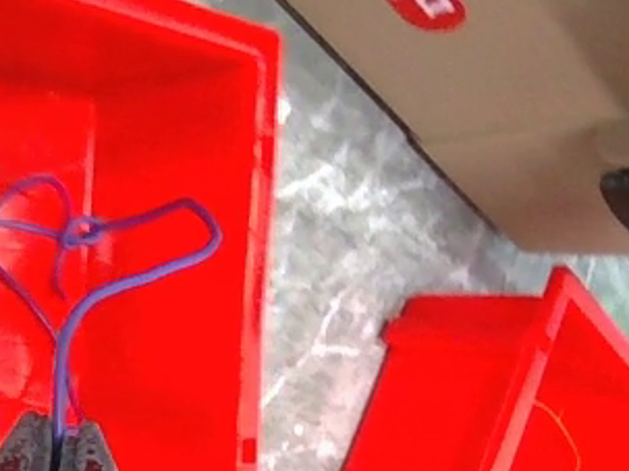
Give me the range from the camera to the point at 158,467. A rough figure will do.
Approximately 28 centimetres.

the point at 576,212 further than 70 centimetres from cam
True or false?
False.

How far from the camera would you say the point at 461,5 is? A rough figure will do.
Approximately 34 centimetres.

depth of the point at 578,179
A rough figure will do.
Approximately 41 centimetres.

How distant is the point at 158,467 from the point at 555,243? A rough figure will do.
Approximately 26 centimetres.

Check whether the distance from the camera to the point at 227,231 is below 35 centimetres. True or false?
True.

